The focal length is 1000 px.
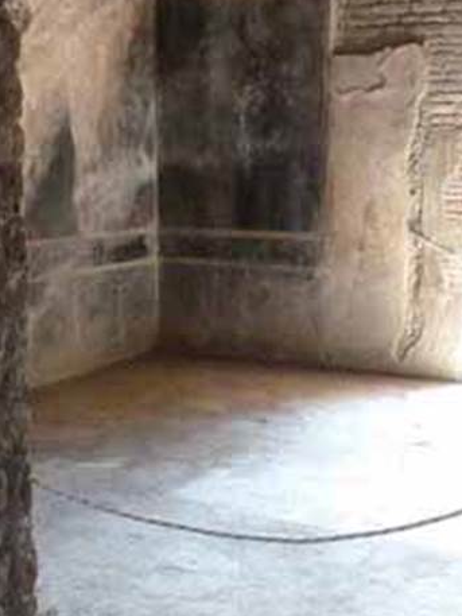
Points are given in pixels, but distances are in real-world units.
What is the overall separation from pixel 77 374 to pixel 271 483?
2497mm

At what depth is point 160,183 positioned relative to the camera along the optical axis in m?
7.21

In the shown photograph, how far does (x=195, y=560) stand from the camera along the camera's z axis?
3.44 metres

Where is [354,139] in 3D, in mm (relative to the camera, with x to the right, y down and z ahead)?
(813, -1104, 6591)

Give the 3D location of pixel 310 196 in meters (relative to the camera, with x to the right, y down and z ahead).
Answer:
(0.54, -0.75, 6.77)

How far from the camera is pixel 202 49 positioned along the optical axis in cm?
698

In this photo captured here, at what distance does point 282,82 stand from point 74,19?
4.69ft

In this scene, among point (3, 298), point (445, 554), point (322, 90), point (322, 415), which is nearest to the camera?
point (3, 298)

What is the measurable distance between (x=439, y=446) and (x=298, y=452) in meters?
0.72

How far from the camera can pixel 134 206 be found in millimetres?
7027

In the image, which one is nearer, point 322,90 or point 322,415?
point 322,415

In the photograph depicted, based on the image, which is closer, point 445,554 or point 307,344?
point 445,554

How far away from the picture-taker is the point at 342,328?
22.2 feet

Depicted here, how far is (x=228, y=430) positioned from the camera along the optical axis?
5.20m

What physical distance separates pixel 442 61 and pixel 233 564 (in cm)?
400

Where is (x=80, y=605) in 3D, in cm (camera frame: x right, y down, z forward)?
(-46, 91, 307)

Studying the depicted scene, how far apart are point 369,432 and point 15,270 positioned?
11.3 feet

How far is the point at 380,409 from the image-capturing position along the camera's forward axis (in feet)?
18.8

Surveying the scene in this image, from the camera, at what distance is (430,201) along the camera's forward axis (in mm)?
6411

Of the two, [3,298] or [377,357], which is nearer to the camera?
[3,298]

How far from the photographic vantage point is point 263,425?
17.5 feet

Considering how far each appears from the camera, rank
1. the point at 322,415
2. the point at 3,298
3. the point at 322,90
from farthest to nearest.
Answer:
1. the point at 322,90
2. the point at 322,415
3. the point at 3,298

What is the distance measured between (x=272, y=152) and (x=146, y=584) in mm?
4139
